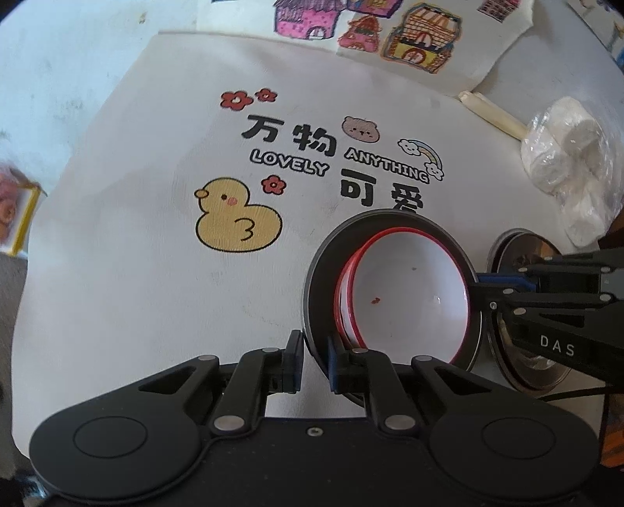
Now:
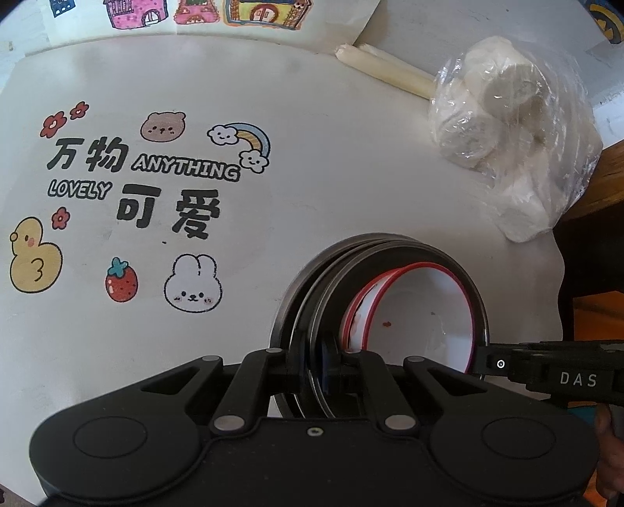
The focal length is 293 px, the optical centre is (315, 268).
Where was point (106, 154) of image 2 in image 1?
[315, 140]
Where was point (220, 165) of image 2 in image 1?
[414, 169]
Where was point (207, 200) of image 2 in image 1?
[412, 193]
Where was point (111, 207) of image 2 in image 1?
[333, 185]
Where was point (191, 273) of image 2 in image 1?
hidden
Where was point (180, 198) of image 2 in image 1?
[393, 188]
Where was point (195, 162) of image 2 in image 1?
[396, 163]
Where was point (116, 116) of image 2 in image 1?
[313, 110]
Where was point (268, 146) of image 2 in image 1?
[440, 162]
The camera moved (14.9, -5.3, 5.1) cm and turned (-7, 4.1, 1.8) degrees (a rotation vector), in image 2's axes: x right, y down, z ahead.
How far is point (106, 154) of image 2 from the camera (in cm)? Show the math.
In image 1: (315, 140)
Lens distortion: too large to triangulate
Depth ≈ 18.0 cm
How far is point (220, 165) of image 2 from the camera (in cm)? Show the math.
In image 1: (414, 169)
Lens distortion: too large to triangulate
Depth ≈ 20.7 cm
